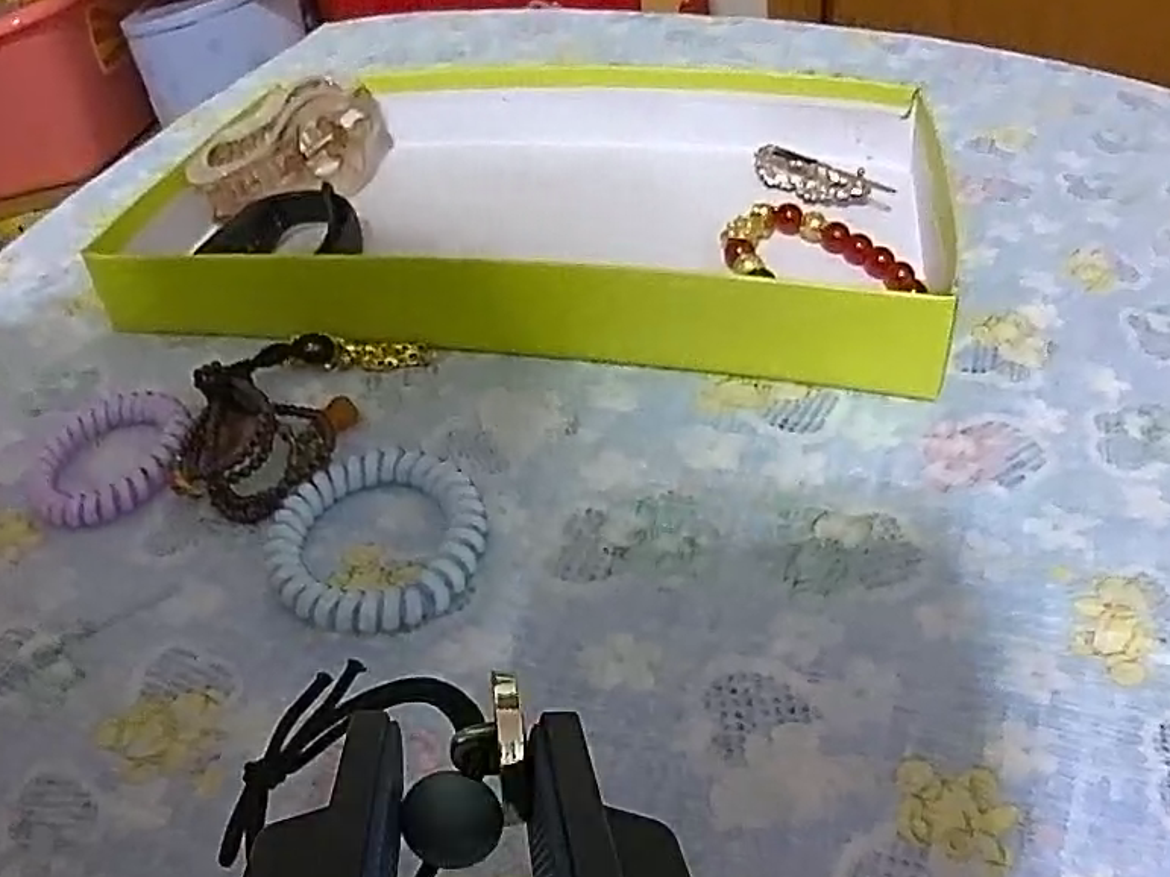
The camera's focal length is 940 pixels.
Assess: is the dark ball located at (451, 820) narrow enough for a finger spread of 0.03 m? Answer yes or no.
yes
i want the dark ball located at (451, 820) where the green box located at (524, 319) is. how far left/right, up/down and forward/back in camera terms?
0.019 m to the right, 0.091 m up, 0.139 m forward
